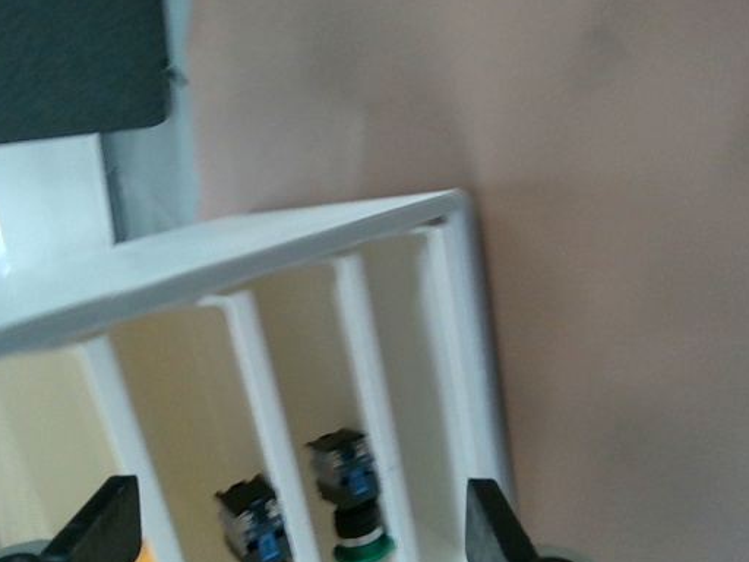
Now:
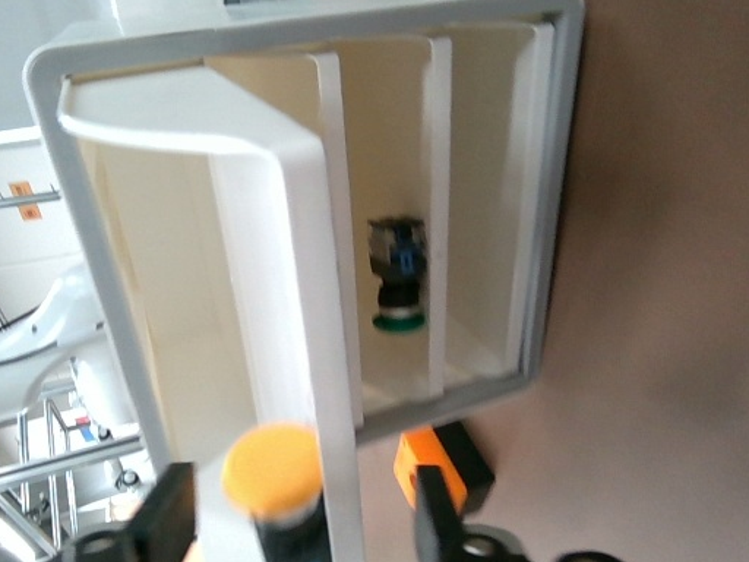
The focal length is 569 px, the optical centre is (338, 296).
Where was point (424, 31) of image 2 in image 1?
[329, 253]
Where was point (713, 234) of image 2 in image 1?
[661, 395]
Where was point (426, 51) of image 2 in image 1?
[335, 271]
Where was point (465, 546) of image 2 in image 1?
on the gripper
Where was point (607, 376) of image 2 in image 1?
[601, 559]
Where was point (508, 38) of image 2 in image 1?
[407, 242]
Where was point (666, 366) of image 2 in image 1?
[661, 539]
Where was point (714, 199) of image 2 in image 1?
[650, 362]
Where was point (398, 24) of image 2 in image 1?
[305, 253]
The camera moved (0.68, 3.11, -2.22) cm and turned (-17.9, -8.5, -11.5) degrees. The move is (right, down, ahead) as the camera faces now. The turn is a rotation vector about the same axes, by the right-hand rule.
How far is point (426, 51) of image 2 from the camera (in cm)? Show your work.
Match in image 1: (335, 271)
Lens distortion: small
Corrected for the turn = (335, 271) rotated by (17.9, 8.5, 11.5) degrees = (447, 93)
Shift in y = 93 - 51 = 42 px
Pixels from centre = 93 - 296 = -203 px
Depth = (focal length * move down - pixels from centre * move ahead) / shift = (569 * 3.11 - (-203) * (-2.22)) / 42 = (1769.59 - 450.66) / 42 = 1318.93 / 42 = 31.4 cm
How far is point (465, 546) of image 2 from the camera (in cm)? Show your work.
Match in image 1: it moves with the camera, so can't triangulate
Depth ~ 11.4 cm
